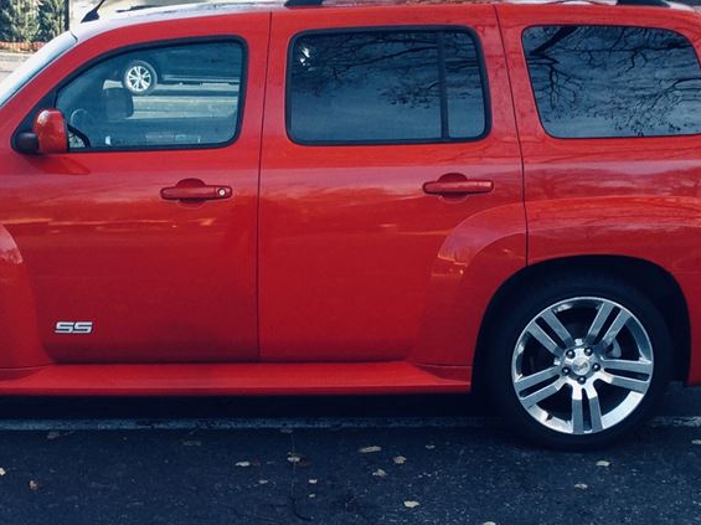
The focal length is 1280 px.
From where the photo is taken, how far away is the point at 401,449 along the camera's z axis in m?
5.93

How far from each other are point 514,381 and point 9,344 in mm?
2279

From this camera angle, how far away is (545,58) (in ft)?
19.5

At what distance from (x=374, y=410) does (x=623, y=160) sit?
1797 mm

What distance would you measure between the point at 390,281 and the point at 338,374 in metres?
0.49

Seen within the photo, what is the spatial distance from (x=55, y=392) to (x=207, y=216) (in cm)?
105

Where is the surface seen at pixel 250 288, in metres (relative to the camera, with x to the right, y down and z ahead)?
(-0.45, 0.12, 5.67)

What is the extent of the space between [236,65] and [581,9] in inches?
62.9

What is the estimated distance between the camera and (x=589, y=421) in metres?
5.91

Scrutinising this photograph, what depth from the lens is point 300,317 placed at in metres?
5.72

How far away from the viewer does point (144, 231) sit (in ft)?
18.4

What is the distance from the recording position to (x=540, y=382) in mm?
5887

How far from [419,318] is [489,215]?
0.55 m

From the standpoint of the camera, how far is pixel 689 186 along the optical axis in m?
5.84

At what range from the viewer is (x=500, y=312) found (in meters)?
5.87

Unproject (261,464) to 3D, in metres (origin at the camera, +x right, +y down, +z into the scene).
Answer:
(-0.40, 0.90, 5.65)

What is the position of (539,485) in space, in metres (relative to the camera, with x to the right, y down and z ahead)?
(0.81, 0.96, 5.48)

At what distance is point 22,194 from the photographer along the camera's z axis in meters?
5.57
